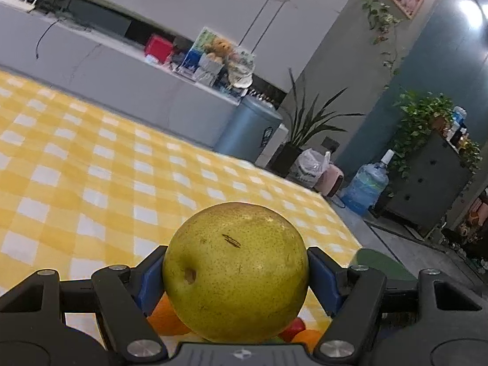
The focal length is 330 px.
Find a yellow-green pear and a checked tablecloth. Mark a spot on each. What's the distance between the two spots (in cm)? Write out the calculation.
Yellow-green pear: pixel (236, 271), depth ≈ 11.0 cm
Checked tablecloth: pixel (20, 145), depth ≈ 32.6 cm
Gap across the image ≈ 26.9 cm
Depth gap = 32.6 - 11.0 = 21.6 cm
Total distance = √(gap across the image² + depth gap²) = √(26.9² + 21.6²) = 34.5 cm
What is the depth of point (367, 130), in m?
2.59
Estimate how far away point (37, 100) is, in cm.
43.1
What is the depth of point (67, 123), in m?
0.43
